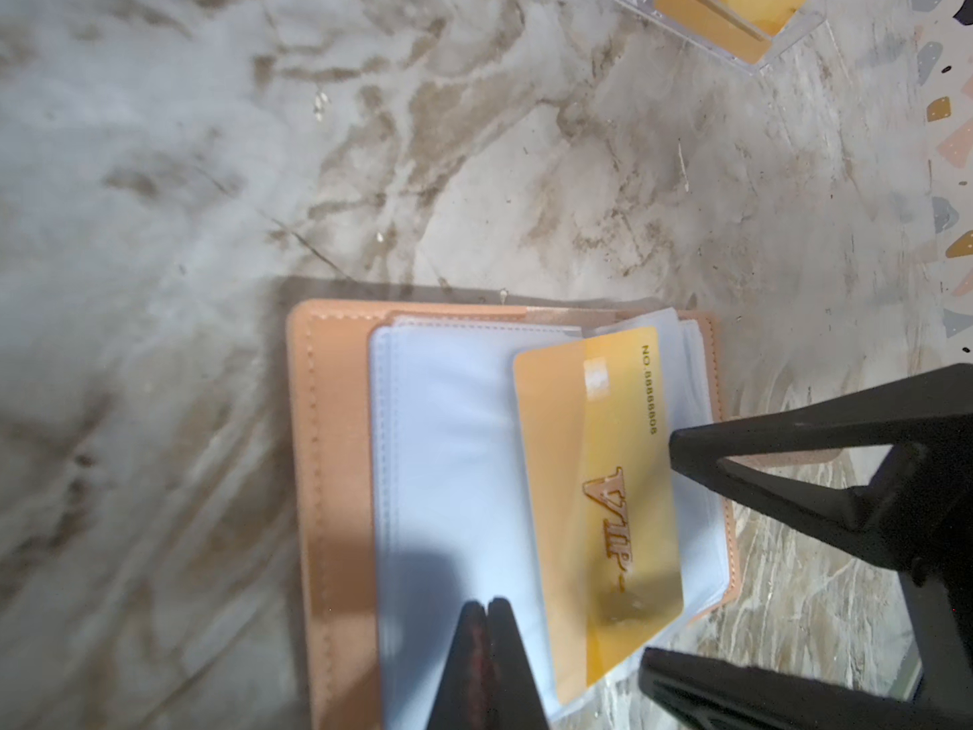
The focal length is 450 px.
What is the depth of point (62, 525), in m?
0.069
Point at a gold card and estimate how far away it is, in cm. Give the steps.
Position in the image: (589, 386)
Opposite edges: (583, 340), (624, 660)
Apparent size = √((624 − 583)² + (660 − 340)²) = 323 px
True size ≈ 8.5 cm
Depth = focal length × true size / apparent size = 450 × 8.5 / 323 = 11.8 cm
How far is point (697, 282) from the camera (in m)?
0.184
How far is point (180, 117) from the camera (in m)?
0.081
